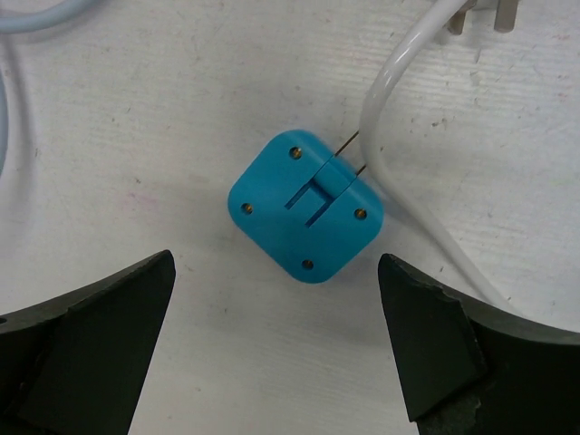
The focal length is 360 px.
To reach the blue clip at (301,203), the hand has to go right.
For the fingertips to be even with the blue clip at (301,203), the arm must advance 1.1 in.
